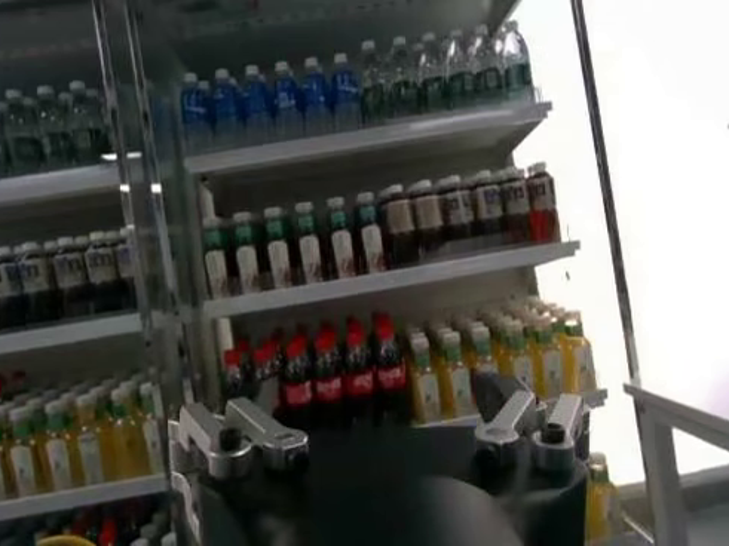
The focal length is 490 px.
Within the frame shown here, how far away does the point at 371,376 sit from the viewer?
1122 millimetres

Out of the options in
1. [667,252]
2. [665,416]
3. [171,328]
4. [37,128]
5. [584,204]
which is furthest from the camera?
[667,252]

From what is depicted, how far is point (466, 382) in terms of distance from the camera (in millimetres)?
1125

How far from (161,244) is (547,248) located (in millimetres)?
861

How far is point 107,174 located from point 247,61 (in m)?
0.59

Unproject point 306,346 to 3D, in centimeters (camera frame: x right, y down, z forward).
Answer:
(-13.8, 17.5, 116.9)

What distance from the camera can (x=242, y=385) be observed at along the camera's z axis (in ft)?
3.64

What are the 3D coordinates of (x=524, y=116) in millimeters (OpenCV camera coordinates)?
(394, -384, 1211)

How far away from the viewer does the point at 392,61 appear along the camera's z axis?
1.24 meters

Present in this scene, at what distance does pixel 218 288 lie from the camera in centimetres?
113.2

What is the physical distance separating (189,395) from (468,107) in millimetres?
944

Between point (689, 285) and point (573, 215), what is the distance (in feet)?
2.00

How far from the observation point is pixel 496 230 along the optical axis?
3.890 ft

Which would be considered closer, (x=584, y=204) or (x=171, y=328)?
(x=171, y=328)

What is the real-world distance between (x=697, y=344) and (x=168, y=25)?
1.99 meters

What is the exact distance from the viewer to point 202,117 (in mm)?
1106

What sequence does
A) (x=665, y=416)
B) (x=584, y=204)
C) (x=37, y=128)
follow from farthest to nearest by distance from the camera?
(x=584, y=204) → (x=37, y=128) → (x=665, y=416)

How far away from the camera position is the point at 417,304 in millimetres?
1465

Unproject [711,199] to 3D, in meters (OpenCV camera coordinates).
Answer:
(1.260, -0.266, 1.777)

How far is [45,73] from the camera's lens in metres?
1.27

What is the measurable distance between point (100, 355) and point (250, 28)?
1.01 metres

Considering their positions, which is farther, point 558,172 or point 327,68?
point 558,172
